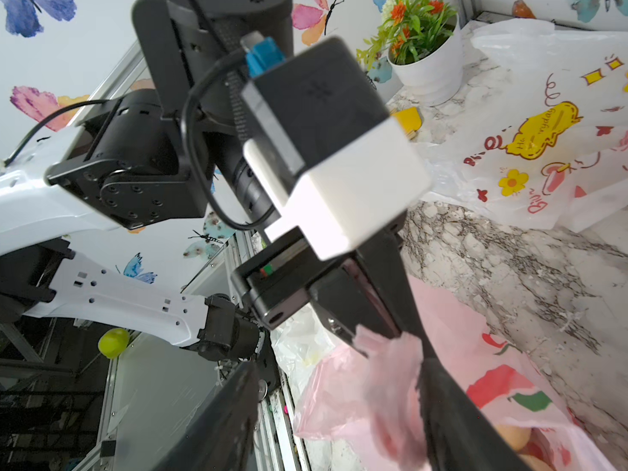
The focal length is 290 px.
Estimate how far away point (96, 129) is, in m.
0.171
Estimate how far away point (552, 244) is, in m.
0.362
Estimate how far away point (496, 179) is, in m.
0.380
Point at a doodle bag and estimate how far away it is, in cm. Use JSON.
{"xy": [583, 130], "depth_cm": 32.9}
